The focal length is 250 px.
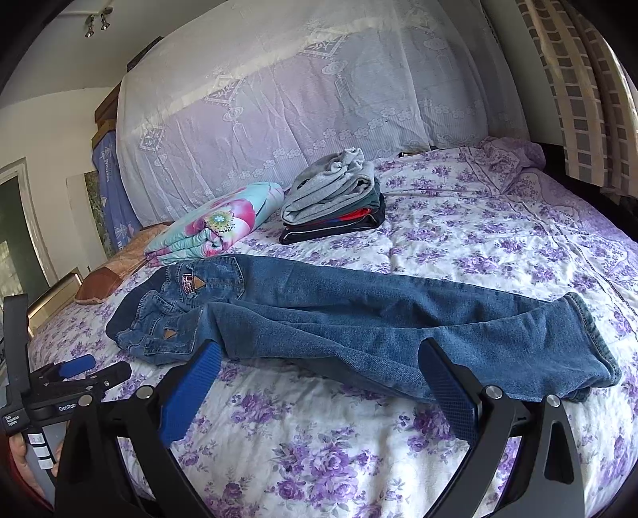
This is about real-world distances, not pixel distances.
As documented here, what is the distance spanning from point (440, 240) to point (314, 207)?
294 millimetres

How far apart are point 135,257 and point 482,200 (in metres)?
1.196

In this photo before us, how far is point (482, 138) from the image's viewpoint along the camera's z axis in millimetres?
630

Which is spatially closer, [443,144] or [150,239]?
[443,144]

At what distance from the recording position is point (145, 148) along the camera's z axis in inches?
34.87

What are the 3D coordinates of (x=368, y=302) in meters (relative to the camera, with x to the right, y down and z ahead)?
(0.055, 0.035, 0.277)

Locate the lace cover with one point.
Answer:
(319, 100)

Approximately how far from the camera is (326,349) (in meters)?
0.157

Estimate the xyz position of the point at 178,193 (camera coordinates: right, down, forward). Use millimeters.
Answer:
(-695, -386, 1020)

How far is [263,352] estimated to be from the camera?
0.189 metres

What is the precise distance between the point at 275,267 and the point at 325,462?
0.903ft

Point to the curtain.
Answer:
[590, 92]

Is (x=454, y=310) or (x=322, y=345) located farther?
(x=454, y=310)

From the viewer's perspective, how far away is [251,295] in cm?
35.4

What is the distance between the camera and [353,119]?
0.730 meters

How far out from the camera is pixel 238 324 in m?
0.238

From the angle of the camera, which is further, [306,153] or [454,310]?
[306,153]

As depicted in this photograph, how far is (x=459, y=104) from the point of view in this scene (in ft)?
1.942

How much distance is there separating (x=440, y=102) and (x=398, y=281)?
0.731 metres
